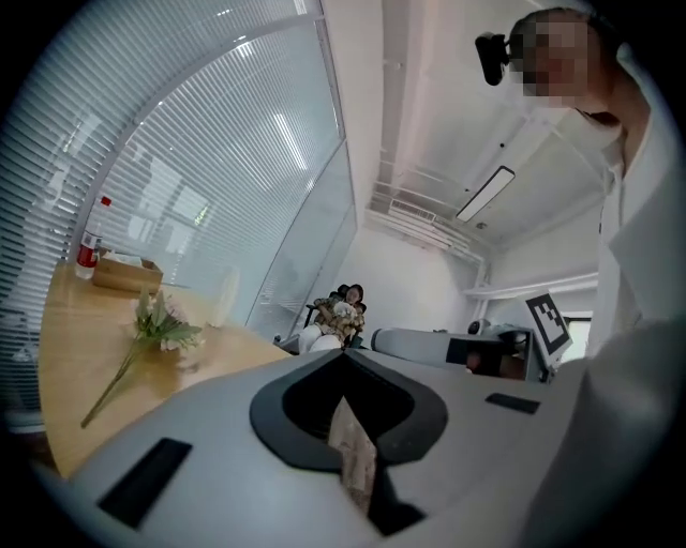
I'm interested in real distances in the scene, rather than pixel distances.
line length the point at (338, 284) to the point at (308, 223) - 2.0 m
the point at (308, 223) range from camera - 1.4 m
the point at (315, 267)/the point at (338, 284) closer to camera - the point at (315, 267)
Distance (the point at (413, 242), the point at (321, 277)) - 2.3 m
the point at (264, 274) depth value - 1.1 m
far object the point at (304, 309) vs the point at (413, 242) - the point at (413, 242)
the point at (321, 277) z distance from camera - 2.4 m
